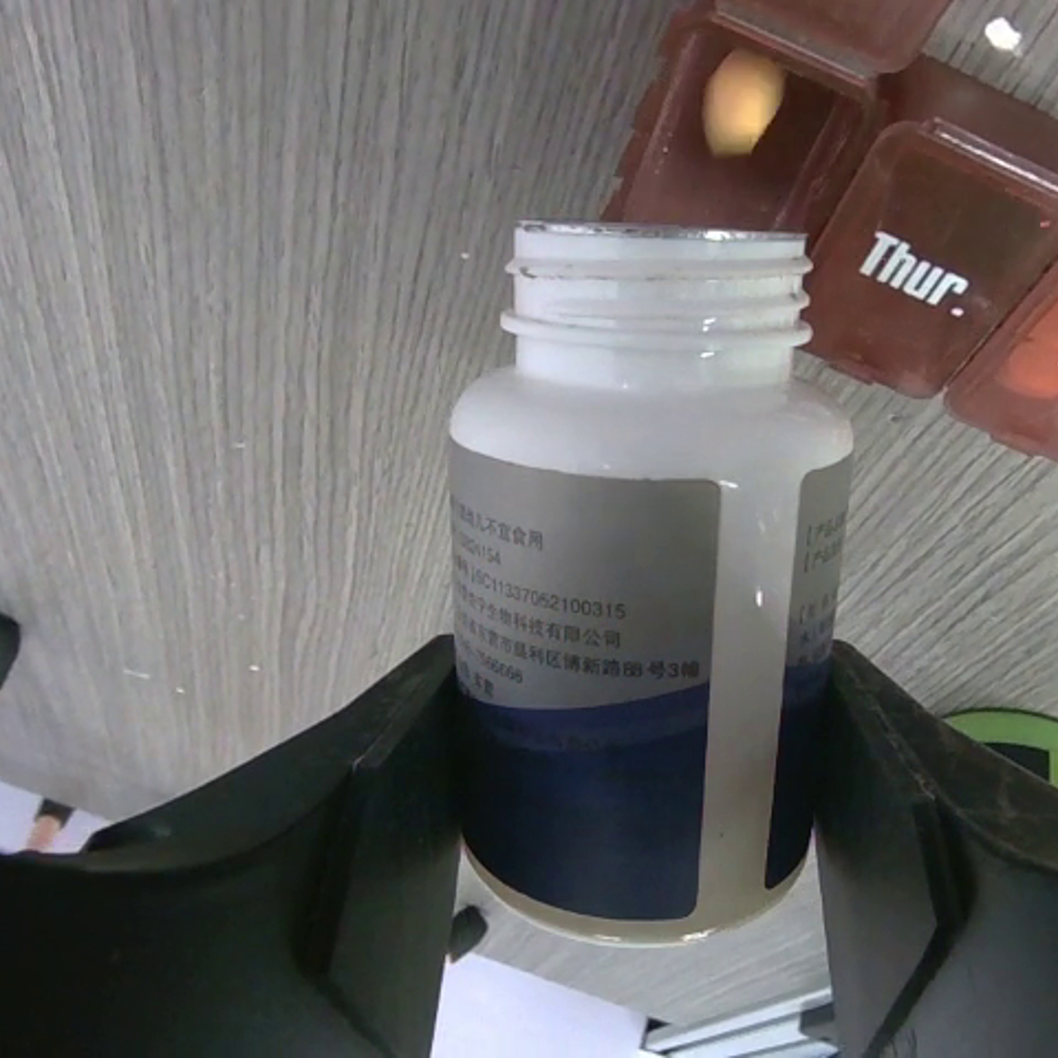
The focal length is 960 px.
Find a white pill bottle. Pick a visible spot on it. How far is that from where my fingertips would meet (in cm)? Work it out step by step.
Where the fingertips would meet: pixel (631, 649), depth ≈ 14.9 cm
White pill bottle: pixel (649, 452), depth ≈ 9.8 cm
Forward = object depth - fingertip depth = 9.8 - 14.9 = -5.1 cm
Right of the fingertips ≈ 0.3 cm
Down from the fingertips ≈ -2.6 cm
Straight-line distance = √(forward² + right² + down²) = √((-5.1)² + 0.3² + (-2.6)²) = 5.7 cm
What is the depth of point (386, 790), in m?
0.090
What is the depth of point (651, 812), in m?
0.110
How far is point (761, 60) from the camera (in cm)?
11.5
